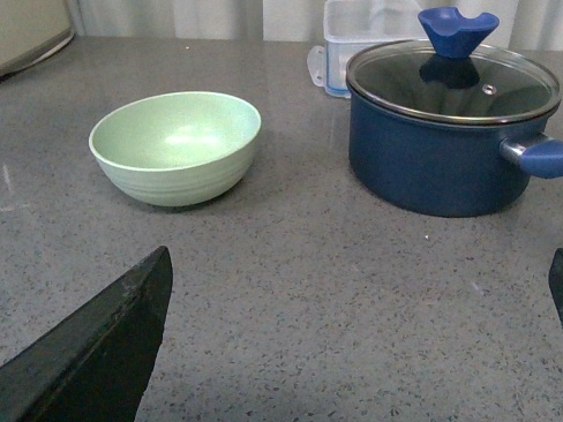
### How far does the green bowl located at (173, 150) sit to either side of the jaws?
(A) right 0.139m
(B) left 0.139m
B

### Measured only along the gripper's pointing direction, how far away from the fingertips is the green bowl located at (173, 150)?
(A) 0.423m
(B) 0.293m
B

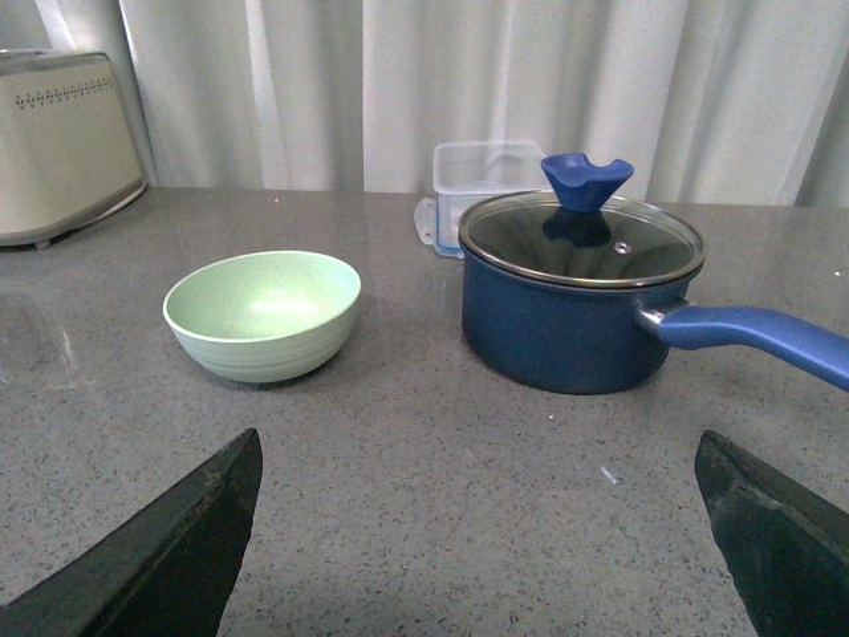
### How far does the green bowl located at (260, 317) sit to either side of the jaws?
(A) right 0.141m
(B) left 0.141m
B

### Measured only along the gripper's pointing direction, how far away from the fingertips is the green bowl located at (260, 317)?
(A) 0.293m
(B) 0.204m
A

